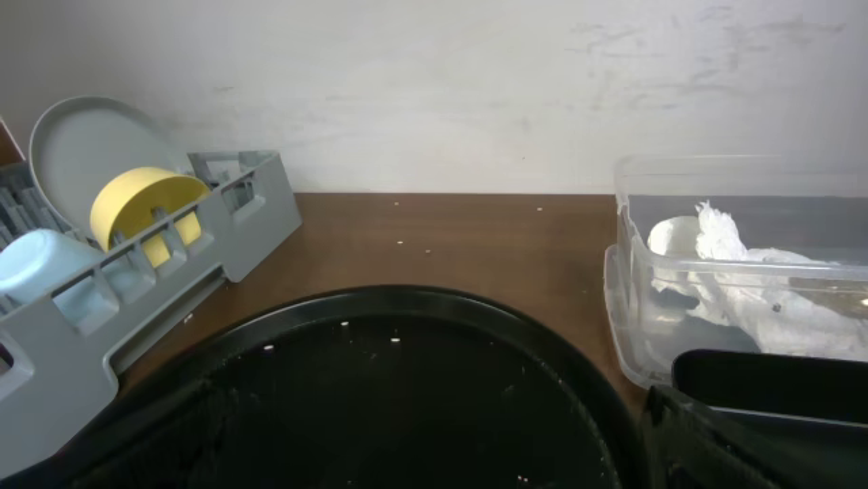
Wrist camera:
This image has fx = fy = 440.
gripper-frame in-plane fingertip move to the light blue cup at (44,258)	299 mm to the left; 79 mm down
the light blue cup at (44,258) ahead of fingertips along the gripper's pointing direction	227 mm
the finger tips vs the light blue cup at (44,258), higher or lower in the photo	lower
